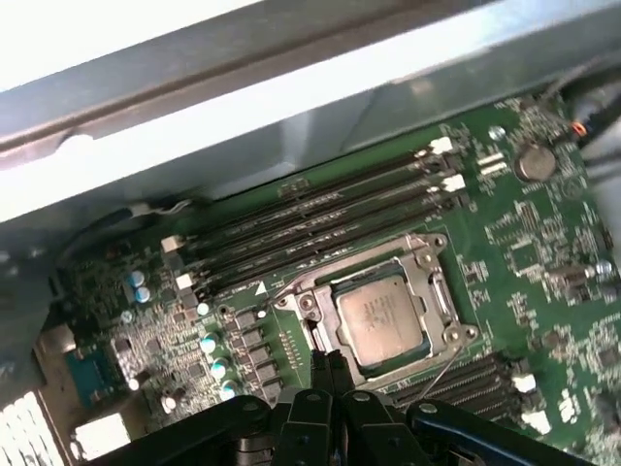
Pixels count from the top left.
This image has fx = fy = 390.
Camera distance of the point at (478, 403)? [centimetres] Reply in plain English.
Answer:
The z-distance from the camera to the point at (478, 403) is 22.2 cm.
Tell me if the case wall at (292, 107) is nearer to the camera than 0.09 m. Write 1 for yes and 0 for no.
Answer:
1
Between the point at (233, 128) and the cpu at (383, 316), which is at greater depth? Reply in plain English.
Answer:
Between the point at (233, 128) and the cpu at (383, 316), the greater distance from the camera belongs to the cpu at (383, 316).
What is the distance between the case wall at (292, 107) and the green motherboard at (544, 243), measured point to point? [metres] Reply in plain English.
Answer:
The real-world distance between the case wall at (292, 107) and the green motherboard at (544, 243) is approximately 0.215 m.
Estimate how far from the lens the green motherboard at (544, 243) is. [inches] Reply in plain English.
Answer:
Measured from the camera, the green motherboard at (544, 243) is 8.8 in away.
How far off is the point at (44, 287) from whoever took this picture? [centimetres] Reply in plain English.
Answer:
From the lens, the point at (44, 287) is about 16.5 cm away.
